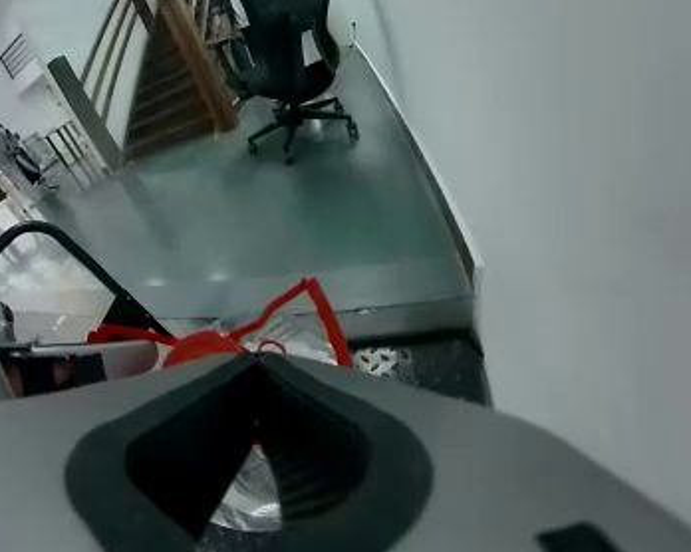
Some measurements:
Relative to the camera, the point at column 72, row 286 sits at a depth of 1116 millimeters.
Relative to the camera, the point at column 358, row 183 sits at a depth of 1160 millimeters.
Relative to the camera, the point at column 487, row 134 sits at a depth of 488 millimeters.
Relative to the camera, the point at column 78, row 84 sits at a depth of 1627 millimeters.
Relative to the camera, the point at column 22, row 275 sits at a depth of 1326 millimeters.
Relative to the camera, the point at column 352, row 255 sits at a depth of 915 millimeters.
